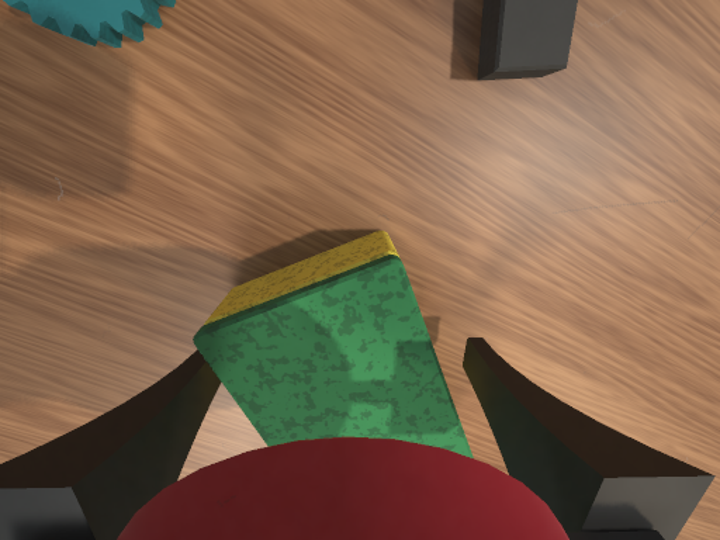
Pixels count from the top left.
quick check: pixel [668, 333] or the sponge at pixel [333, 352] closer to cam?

The sponge at pixel [333, 352] is closer.

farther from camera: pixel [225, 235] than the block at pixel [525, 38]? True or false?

true

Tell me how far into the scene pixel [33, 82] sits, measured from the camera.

That's 3.6 inches.

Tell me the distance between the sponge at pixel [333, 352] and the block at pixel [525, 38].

I'd say 4.0 inches.

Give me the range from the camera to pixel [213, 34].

Its depth is about 3.6 inches.

